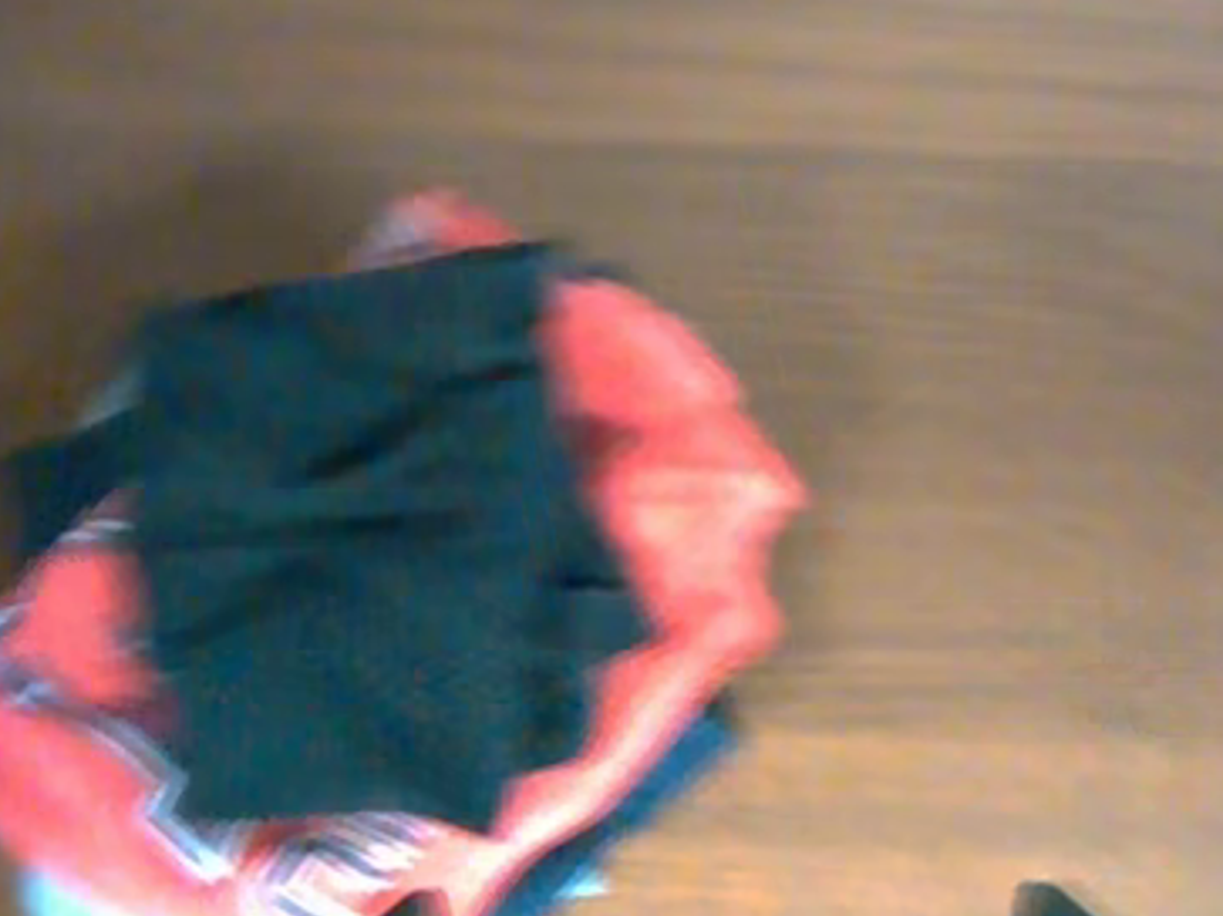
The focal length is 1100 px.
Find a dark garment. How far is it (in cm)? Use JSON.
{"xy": [389, 604], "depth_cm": 31.6}
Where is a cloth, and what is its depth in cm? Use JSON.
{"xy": [38, 708], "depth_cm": 32.3}
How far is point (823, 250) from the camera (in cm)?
51.1
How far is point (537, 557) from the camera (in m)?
0.327
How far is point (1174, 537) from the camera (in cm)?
48.4
